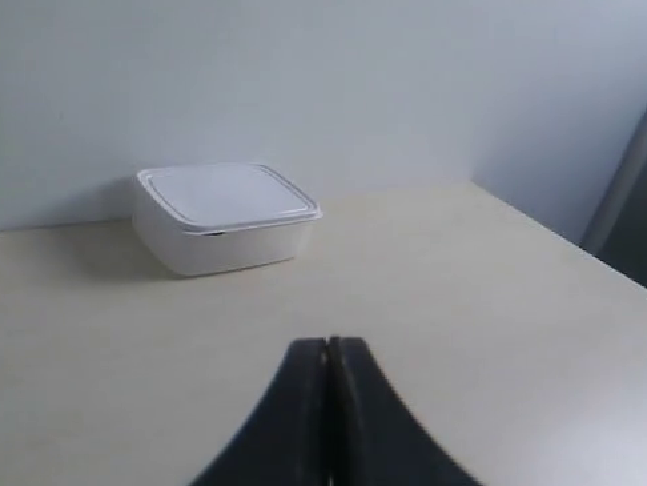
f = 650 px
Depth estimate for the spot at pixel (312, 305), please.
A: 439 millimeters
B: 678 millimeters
B
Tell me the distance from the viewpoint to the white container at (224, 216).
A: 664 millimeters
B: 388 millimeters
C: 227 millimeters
A
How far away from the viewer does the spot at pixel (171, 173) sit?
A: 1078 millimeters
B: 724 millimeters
B
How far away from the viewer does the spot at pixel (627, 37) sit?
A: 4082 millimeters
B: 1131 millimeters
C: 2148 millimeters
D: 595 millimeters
B
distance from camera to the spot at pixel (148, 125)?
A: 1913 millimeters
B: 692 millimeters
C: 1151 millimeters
B
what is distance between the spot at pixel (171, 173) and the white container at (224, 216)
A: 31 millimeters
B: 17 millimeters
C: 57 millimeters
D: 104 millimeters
D
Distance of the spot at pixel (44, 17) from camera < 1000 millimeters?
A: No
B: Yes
B
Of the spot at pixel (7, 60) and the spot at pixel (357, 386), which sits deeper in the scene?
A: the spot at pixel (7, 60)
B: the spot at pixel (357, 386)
A
